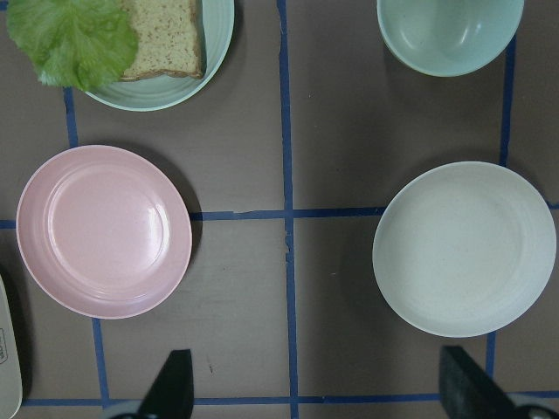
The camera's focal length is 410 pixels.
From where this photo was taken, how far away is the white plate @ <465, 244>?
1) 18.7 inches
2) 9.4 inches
1
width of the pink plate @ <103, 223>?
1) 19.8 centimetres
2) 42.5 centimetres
1
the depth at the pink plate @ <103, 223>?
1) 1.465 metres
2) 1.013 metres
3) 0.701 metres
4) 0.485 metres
4
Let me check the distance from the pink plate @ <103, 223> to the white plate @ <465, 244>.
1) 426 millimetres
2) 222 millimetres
1
